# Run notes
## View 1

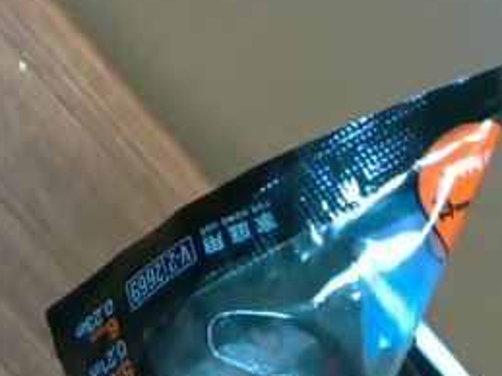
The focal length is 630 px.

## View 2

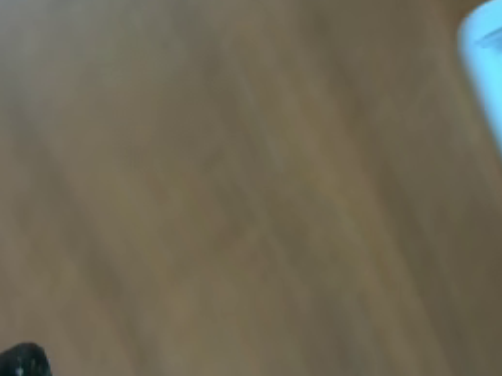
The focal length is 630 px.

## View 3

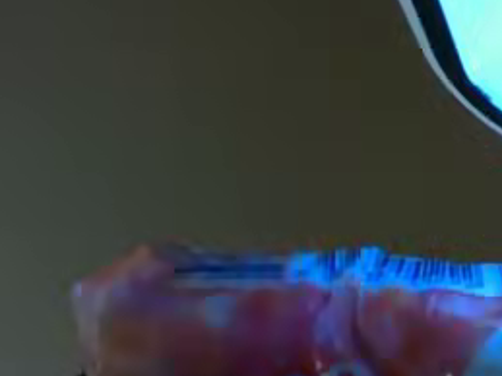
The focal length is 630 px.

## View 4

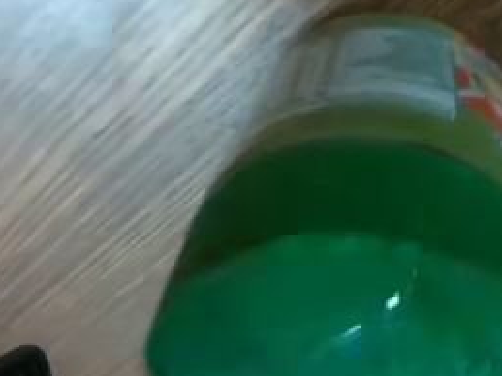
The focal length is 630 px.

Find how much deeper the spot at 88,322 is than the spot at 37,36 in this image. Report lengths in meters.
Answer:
0.065
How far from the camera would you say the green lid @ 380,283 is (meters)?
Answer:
0.081
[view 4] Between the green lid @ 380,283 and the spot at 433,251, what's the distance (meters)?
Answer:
0.008
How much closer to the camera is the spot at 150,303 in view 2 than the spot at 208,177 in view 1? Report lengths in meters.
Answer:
0.072
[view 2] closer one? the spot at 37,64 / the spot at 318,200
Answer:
spot at 37,64
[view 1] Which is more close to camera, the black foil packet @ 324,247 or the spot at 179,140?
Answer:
black foil packet @ 324,247
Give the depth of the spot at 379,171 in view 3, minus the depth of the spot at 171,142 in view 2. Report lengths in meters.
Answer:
0.058
